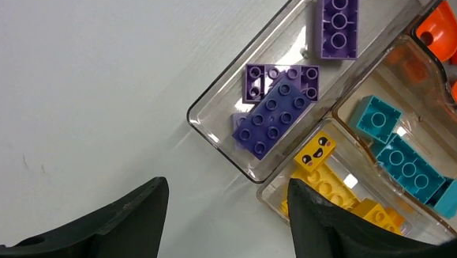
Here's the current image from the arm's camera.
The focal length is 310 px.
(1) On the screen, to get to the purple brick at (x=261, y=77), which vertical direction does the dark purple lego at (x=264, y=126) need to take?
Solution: up
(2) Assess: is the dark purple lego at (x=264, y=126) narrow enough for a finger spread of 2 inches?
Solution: yep
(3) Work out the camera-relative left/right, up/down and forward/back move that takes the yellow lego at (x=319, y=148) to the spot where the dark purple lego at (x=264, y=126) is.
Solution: left by 1.6 inches, up by 0.7 inches, forward by 0.4 inches
